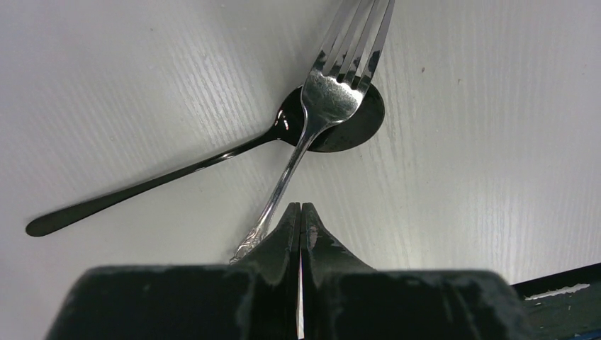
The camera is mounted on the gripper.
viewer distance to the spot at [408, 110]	16.1 cm.
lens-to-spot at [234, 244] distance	19.0 cm.
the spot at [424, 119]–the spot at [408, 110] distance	1.1 cm.
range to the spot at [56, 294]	19.7 cm.
